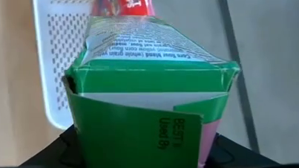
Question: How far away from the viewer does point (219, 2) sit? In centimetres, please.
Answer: 171 centimetres

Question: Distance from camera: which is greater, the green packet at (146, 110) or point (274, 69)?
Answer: point (274, 69)

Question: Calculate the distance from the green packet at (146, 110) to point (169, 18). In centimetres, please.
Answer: 150 centimetres

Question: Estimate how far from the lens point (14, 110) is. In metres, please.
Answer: 0.31 metres

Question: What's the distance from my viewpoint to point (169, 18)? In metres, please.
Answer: 1.49 metres

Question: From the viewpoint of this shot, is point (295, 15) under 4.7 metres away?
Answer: yes

